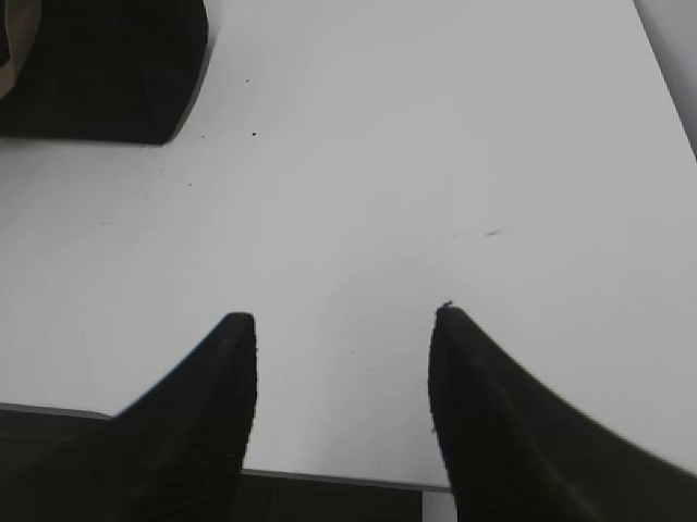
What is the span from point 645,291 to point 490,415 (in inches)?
14.17

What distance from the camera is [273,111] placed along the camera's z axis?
475 millimetres

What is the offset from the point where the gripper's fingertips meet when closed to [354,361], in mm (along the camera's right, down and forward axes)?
(4, 54, 231)

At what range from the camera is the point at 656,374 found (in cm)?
35.4

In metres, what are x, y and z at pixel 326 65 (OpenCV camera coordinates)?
(-0.024, -0.167, 0.510)

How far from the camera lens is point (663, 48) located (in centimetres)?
54.9

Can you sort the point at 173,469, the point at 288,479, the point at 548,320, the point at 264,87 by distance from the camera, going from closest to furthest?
the point at 173,469 → the point at 288,479 → the point at 548,320 → the point at 264,87

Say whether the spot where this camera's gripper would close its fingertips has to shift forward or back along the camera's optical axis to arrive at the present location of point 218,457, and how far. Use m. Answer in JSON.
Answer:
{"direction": "back", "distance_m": 0.033}

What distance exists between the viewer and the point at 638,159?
457 mm

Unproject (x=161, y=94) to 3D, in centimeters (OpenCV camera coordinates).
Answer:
(-14.9, -11.6, 42.2)

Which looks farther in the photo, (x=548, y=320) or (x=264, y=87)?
(x=264, y=87)

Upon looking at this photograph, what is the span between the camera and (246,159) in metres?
0.44

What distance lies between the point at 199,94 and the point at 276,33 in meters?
0.11

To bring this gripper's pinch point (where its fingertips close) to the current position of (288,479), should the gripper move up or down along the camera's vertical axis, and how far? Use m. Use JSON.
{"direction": "down", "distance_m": 0.115}

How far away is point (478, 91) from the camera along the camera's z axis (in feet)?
1.63

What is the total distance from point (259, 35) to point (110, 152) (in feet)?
0.63

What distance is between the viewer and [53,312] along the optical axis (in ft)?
1.19

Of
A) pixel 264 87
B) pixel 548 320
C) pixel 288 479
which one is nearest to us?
pixel 288 479

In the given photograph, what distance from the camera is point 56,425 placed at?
1.070 ft

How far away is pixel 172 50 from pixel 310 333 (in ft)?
0.83

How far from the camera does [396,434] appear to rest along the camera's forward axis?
0.33 metres

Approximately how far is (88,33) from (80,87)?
5.1cm

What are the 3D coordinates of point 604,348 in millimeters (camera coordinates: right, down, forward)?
(171, 72, 363)

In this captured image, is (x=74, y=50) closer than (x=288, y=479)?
No

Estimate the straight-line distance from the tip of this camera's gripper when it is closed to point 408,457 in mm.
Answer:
228

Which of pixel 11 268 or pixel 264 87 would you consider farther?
pixel 264 87

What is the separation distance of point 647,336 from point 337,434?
0.728 ft
